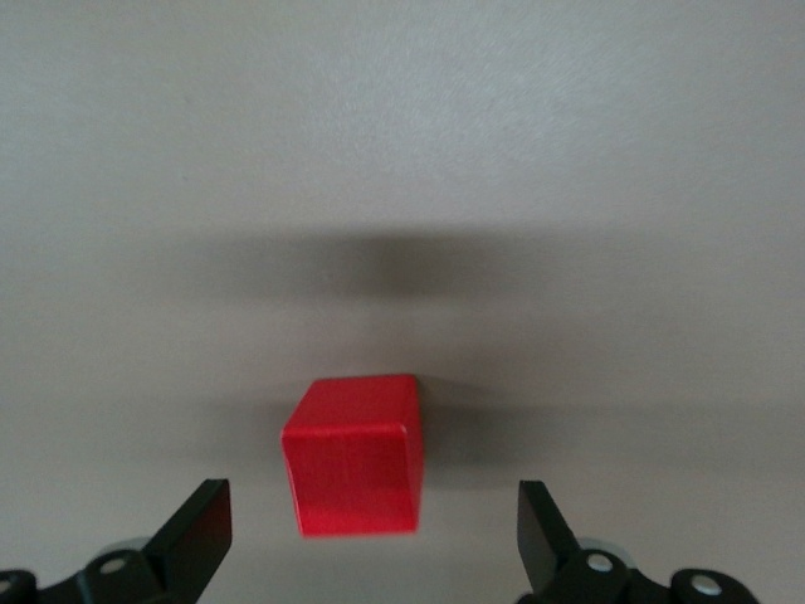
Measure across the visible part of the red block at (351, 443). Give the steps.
Physical size ~ 6.6 cm
Edge pixels: (349, 378), (356, 535)
Size in the image = sqrt((356 - 349)**2 + (535 - 378)**2) = 157 px
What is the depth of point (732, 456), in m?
0.225
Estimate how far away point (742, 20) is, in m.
0.179
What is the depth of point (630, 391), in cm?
22.0
